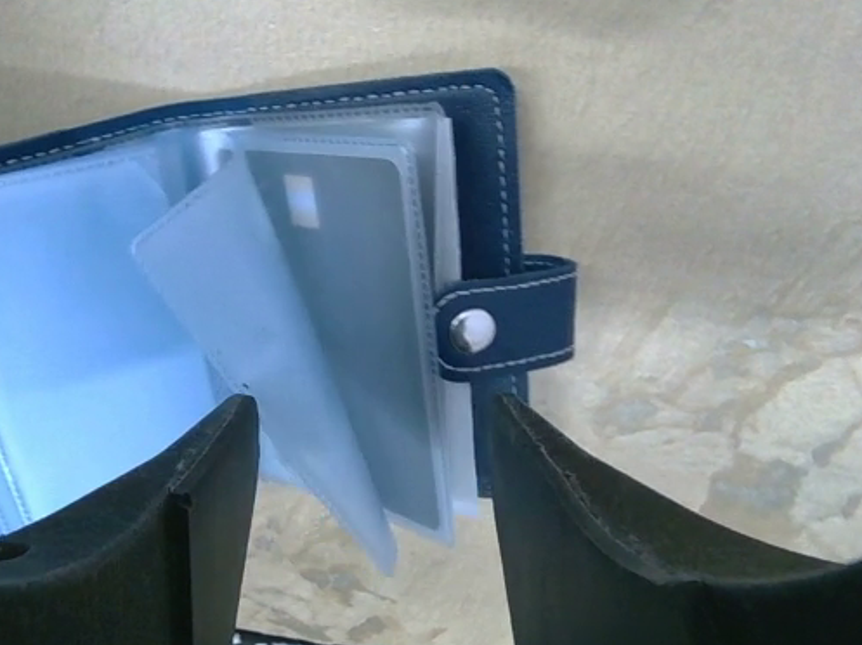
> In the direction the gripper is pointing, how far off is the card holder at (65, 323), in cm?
2.0 centimeters
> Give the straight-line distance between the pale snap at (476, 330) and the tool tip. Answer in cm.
2.7 centimeters
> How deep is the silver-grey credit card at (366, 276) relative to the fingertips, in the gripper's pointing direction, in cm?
2.3 centimeters
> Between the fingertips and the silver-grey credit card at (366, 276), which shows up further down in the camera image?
The fingertips
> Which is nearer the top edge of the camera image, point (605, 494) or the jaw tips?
The jaw tips
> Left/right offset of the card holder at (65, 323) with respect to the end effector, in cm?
Left by 6.5 centimeters
